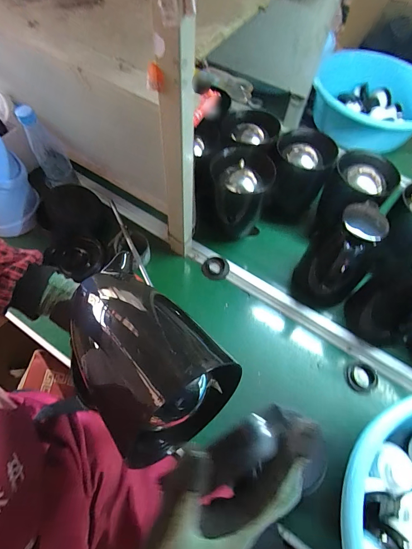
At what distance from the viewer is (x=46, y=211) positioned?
0.700 metres

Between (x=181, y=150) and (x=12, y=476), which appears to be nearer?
(x=12, y=476)

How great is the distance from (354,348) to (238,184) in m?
0.414

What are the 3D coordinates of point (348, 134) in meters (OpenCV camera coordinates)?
(0.428, -0.422, 0.940)

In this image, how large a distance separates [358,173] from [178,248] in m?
0.423

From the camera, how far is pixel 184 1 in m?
0.317

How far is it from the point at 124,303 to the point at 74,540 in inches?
11.43

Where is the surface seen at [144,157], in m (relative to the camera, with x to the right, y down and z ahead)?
(-0.118, -0.223, 0.599)

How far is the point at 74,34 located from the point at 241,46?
0.450m

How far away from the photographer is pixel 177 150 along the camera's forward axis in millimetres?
511

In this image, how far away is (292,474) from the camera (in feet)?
0.734

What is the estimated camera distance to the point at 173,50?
36.1 cm

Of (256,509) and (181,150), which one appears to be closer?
(256,509)

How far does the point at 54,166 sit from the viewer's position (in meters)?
0.708

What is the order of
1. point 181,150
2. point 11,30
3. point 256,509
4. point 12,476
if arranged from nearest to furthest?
point 256,509, point 12,476, point 181,150, point 11,30

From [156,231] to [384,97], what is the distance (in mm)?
921

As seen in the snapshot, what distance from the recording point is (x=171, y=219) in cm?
70.2

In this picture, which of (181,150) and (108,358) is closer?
(108,358)

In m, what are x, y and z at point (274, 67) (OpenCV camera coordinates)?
(0.193, -0.584, 0.880)

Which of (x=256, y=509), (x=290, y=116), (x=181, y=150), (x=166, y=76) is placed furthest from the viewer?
(x=290, y=116)

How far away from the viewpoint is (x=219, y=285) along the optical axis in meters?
0.701

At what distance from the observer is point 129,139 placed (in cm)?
58.1

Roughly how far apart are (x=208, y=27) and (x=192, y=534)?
0.707 metres
